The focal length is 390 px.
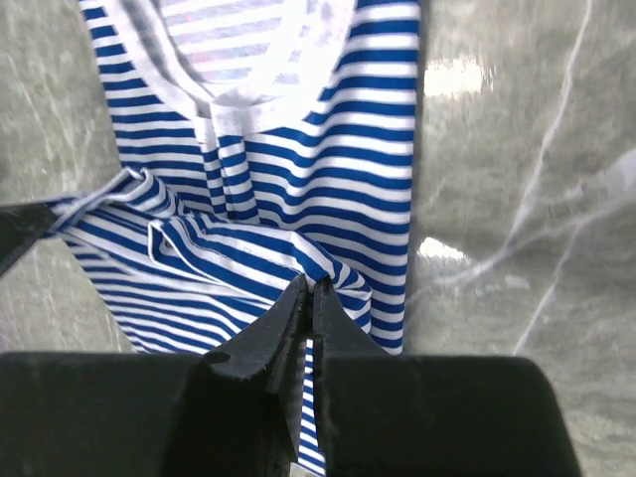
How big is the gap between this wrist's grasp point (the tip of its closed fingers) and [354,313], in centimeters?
3.6

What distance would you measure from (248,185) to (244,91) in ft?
0.149

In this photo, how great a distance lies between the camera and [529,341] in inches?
6.35

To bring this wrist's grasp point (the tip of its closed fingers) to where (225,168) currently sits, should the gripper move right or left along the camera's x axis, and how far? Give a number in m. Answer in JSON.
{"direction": "left", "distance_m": 0.046}

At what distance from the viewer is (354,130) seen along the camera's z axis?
0.161 meters

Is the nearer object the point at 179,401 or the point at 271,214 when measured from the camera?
the point at 179,401

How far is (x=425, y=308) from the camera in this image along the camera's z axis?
0.182 metres

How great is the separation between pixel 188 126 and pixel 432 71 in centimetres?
13.1

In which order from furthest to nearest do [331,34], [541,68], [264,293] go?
[264,293] → [331,34] → [541,68]

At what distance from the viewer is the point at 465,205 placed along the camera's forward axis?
157 mm

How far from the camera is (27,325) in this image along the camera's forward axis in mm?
503

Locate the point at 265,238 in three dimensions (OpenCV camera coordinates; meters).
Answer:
(-0.027, 0.001, 0.179)

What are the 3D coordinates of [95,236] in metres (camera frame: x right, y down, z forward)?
(-0.134, 0.000, 0.225)

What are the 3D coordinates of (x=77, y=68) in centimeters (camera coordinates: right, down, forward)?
(-17.0, -11.5, 26.4)

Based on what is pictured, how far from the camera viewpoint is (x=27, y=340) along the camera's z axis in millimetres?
524

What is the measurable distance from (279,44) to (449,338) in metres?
0.152

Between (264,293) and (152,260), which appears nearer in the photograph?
(264,293)

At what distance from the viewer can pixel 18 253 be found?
0.703 ft

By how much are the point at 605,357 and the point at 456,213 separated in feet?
0.257

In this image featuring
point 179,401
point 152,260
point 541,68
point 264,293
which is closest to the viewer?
point 179,401

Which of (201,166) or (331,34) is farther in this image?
(201,166)

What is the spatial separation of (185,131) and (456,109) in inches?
5.63

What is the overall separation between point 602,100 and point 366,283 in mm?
110

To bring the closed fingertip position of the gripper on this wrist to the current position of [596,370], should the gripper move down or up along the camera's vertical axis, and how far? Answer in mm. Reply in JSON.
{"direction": "down", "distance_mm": 34}

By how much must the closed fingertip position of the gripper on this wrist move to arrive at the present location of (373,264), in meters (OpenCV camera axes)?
(0.027, -0.006, 0.028)

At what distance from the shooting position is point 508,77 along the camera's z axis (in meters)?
0.135

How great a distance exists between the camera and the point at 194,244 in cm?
20.0
